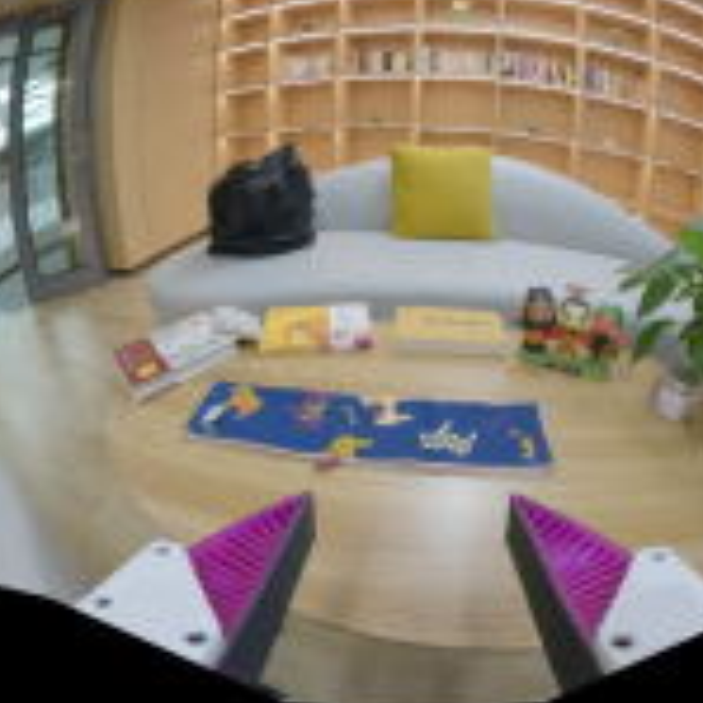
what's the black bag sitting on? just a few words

the light grey sofa

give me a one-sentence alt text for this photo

a gripper faces a round wooden table holding a patterned blue cloth, books and colourful figurines, with a sofa and lit bookshelves behind.

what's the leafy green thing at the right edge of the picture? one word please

plant

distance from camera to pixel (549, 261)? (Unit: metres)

1.3

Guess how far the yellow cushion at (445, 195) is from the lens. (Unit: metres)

1.4

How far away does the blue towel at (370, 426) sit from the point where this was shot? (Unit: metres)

0.5

